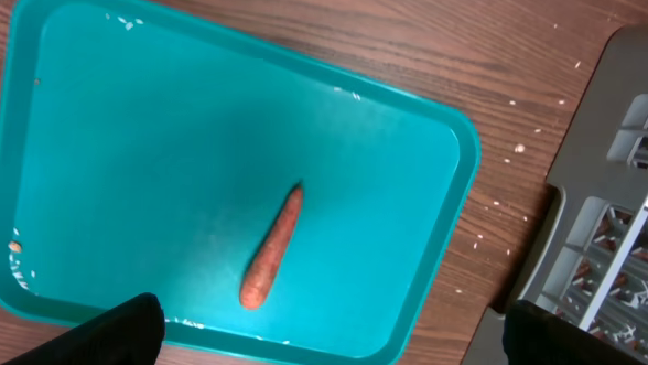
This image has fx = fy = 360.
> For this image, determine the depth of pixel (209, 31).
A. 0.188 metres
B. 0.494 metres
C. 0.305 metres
C
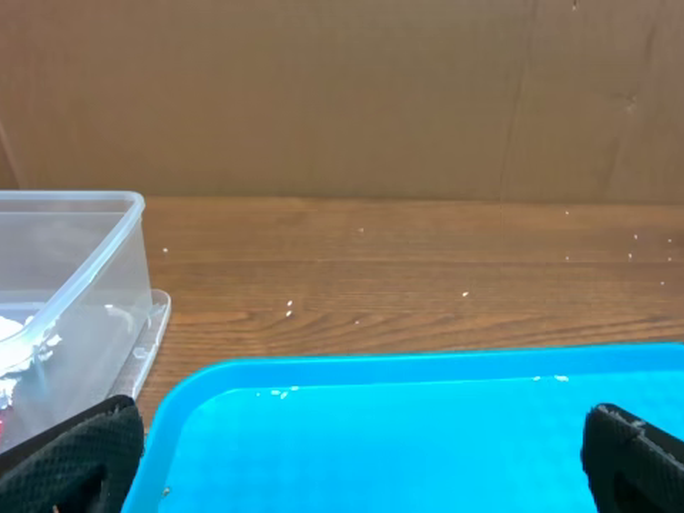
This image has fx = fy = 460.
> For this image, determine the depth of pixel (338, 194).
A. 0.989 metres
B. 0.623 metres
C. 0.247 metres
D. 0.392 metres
B
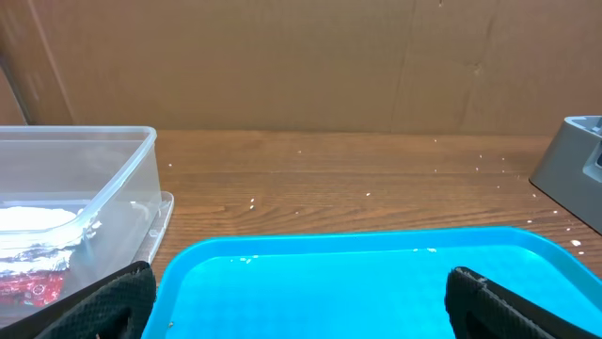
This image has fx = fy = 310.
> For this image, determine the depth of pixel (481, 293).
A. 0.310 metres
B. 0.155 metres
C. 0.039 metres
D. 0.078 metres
D
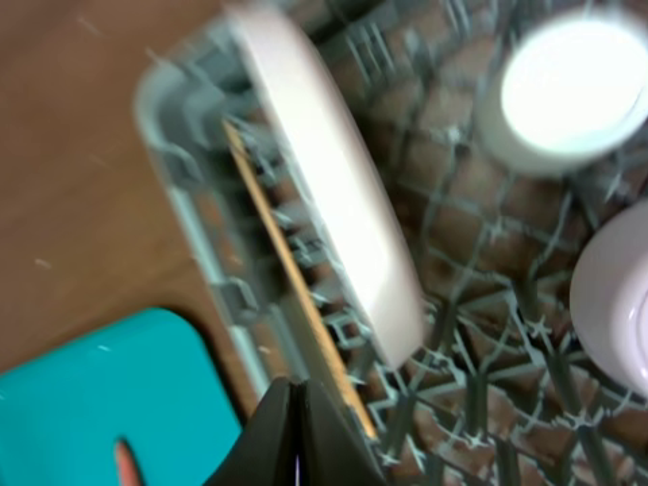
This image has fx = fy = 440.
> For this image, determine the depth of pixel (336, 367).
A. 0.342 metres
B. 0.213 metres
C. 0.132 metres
A
